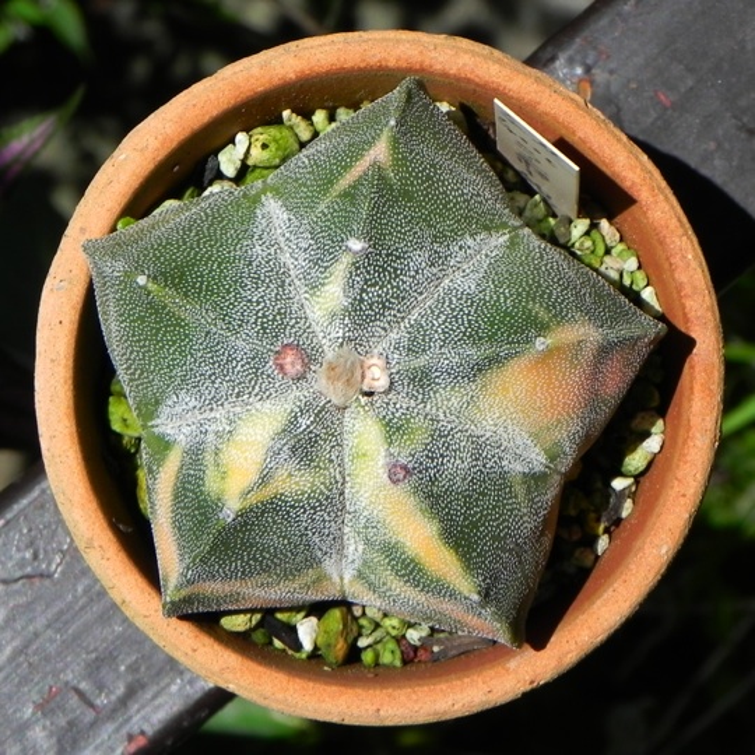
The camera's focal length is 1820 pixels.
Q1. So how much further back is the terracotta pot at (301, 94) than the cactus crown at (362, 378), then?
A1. The terracotta pot at (301, 94) is 5.7 centimeters farther back.

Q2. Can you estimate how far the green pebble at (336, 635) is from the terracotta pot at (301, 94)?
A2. roughly 9.5 centimeters

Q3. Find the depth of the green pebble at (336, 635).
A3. Estimated at 31.8 centimeters.

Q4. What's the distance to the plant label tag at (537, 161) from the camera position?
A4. I'd say 30.8 centimeters.

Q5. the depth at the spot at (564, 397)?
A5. Approximately 28.0 centimeters.

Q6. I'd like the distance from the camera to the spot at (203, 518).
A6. About 28.0 centimeters.

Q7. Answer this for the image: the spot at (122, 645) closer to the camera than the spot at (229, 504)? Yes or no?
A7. No.

